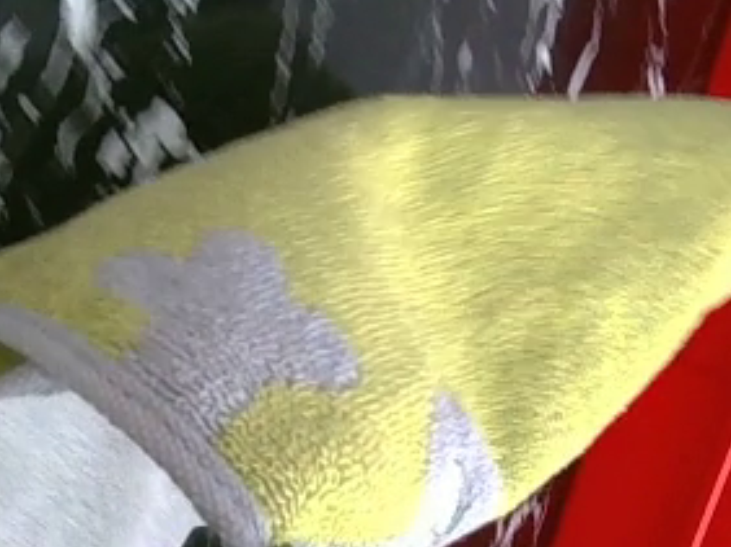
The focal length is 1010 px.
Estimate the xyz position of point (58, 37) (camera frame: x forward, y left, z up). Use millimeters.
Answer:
(198, 59, 45)

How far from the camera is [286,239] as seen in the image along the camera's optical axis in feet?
0.55

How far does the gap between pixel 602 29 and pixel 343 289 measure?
284 millimetres

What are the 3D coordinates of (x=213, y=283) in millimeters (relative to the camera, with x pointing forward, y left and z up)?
(154, 23, -2)

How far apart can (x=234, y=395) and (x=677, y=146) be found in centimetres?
15.3

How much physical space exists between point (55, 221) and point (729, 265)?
150 millimetres

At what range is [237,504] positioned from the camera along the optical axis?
0.13m

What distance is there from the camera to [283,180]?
0.19 m

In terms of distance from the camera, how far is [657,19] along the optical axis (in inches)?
18.11

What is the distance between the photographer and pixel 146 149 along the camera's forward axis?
0.741ft

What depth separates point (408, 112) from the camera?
0.22m

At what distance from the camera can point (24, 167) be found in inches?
7.84

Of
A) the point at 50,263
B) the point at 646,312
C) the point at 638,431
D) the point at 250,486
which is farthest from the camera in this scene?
the point at 638,431

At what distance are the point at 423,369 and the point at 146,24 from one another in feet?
0.33

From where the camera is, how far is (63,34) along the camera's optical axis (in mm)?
199

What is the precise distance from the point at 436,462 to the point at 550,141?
0.310ft

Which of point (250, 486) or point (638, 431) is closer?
point (250, 486)

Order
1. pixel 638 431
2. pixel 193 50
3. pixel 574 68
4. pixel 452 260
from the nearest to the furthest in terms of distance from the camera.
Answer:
pixel 452 260, pixel 193 50, pixel 574 68, pixel 638 431

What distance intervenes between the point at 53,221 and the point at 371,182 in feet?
0.22

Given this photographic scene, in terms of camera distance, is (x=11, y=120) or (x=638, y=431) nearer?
(x=11, y=120)

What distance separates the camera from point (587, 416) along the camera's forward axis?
187 mm

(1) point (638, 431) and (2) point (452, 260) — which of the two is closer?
(2) point (452, 260)

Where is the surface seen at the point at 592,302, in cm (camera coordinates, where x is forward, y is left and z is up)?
(19.5, -4.2, -0.6)
